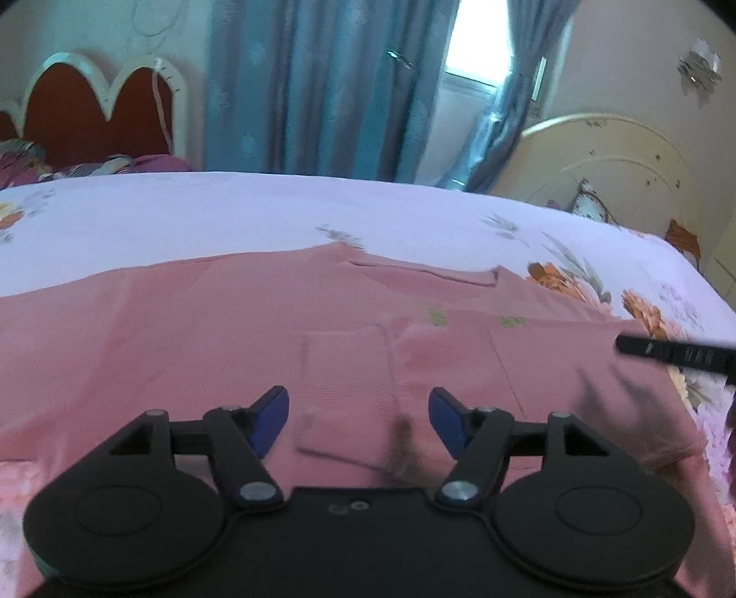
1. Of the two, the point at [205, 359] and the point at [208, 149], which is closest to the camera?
point at [205, 359]
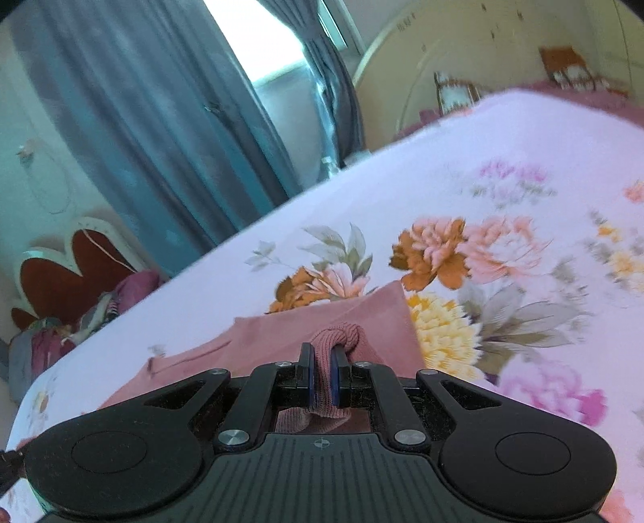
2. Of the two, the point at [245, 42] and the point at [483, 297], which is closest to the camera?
point at [483, 297]
